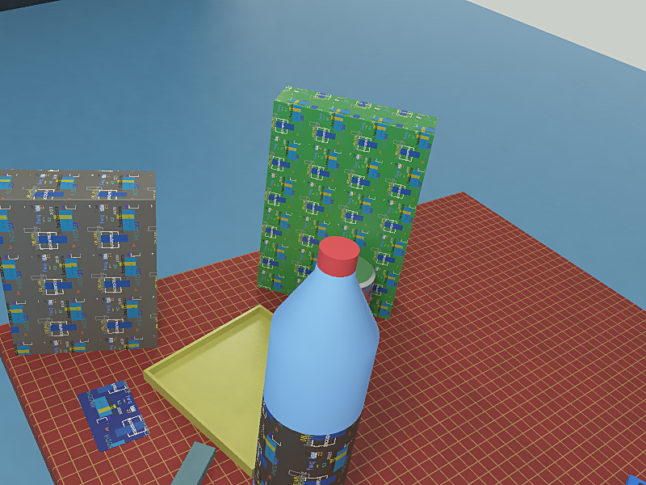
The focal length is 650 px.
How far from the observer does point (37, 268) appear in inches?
27.61

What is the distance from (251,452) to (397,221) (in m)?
0.327

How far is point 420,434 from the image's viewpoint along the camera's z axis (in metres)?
0.744

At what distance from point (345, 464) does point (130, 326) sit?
33.1cm

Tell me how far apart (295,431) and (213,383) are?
255mm

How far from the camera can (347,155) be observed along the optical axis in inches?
30.96

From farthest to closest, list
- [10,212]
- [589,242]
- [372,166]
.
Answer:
[589,242] > [372,166] > [10,212]

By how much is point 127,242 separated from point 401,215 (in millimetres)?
329

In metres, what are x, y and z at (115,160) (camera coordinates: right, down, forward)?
(-0.842, -0.333, 2.649)

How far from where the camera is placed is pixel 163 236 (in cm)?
225.5

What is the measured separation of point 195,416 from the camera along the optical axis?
0.707m

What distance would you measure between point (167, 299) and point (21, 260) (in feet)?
0.741

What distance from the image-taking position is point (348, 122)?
764 millimetres

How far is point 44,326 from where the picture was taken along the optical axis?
2.450ft

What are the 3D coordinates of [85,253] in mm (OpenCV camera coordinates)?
(-257, 12, 703)

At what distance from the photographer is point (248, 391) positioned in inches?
29.91

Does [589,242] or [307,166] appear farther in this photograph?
[589,242]

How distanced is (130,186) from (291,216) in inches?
8.88

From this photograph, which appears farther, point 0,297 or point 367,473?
point 0,297

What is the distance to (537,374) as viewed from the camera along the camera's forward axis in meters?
0.852

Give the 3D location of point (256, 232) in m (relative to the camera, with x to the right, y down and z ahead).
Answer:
(-0.240, -0.036, 2.350)

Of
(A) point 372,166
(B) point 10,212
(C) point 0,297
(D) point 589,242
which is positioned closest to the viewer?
(B) point 10,212
